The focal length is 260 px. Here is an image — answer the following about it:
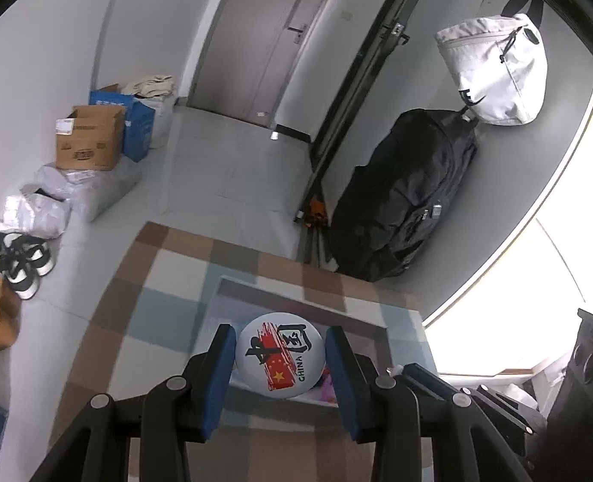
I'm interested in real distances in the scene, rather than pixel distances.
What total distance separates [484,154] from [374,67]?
0.58 m

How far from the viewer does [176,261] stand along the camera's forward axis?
0.959ft

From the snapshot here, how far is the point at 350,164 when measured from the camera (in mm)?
1223

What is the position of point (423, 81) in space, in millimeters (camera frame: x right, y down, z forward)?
(466, -589, 751)

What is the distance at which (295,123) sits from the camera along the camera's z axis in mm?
2348

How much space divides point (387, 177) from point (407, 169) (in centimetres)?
5.5

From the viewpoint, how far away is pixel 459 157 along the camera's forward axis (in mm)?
440

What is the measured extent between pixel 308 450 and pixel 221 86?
8.470 feet

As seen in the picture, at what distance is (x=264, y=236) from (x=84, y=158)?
2.718 ft

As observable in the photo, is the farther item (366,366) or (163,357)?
(163,357)

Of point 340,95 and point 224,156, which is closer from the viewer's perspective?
point 224,156

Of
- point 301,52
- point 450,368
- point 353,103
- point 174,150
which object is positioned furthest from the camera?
point 301,52

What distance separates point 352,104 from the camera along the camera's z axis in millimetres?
912

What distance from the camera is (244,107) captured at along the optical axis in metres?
2.22

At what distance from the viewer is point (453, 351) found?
2.030 ft

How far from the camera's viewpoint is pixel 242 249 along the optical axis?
357 mm

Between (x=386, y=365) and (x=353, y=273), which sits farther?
(x=353, y=273)

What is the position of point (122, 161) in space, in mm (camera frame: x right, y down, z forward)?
(-732, -365, 919)

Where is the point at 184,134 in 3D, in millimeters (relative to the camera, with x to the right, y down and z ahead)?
(-755, -752, 1607)

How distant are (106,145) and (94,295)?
0.56m

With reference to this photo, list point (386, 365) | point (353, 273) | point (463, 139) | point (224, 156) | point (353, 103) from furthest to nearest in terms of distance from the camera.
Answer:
point (224, 156)
point (353, 103)
point (353, 273)
point (463, 139)
point (386, 365)

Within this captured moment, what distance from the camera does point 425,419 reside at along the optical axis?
60mm

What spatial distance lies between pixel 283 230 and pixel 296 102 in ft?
5.27
